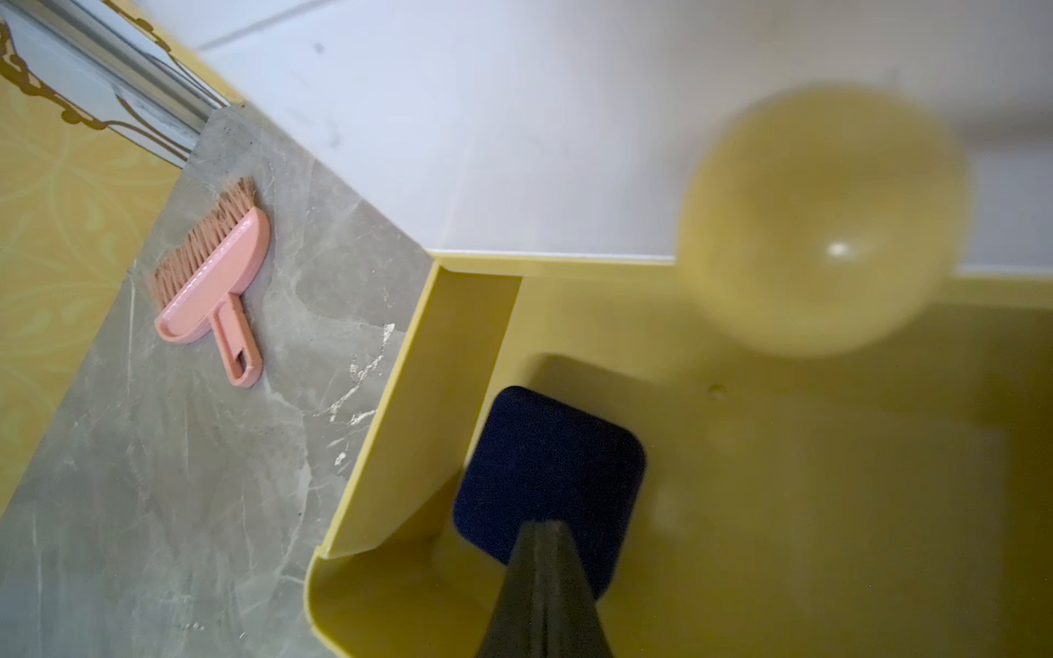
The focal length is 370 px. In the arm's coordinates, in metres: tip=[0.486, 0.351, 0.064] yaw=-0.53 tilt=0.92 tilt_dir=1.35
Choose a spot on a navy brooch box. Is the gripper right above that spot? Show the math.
Navy brooch box: pixel (547, 455)
Spot straight below the gripper: (570, 533)
Gap right in the image ≈ -0.007 m
Gap up in the image ≈ 0.022 m
Image right, in the arm's axes = (cos(yaw), sin(yaw)) = (cos(-0.53), sin(-0.53)) = (0.863, -0.506)
Image up, in the arm's axes = (-sin(yaw), cos(yaw)) = (0.506, 0.863)
Move = gap right · image right + gap up · image up = -0.007 · (0.863, -0.506) + 0.022 · (0.506, 0.863) = (0.005, 0.023) m
Target = tip + move = (0.486, 0.351) + (0.005, 0.023) = (0.491, 0.374) m
Length of the move = √(0.005² + 0.023²) = 0.024 m
Lined up (within 0.02 m)? 0.024 ≥ 0.02, so no
